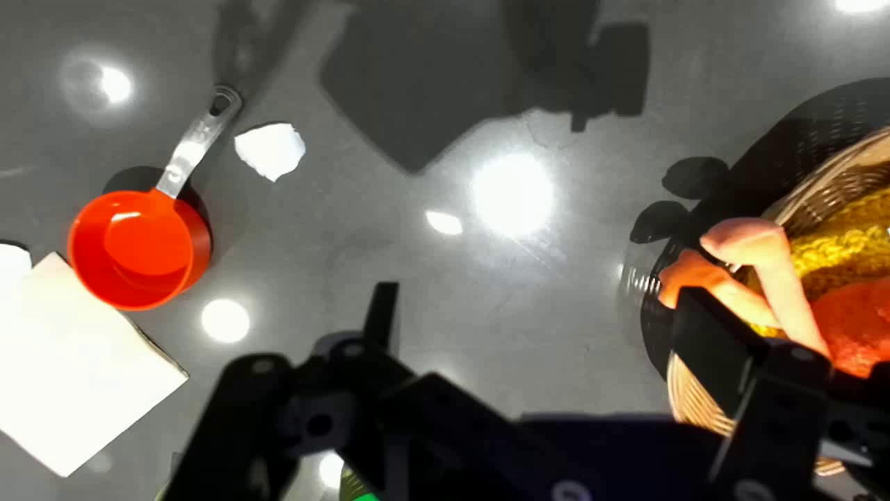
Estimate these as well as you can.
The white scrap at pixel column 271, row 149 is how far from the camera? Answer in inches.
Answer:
13.0 in
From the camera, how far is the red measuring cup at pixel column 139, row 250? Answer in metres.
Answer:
0.360 m
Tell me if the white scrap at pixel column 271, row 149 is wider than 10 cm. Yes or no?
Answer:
no
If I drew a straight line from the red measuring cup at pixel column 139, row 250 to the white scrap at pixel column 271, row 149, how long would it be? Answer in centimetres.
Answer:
12.6 cm
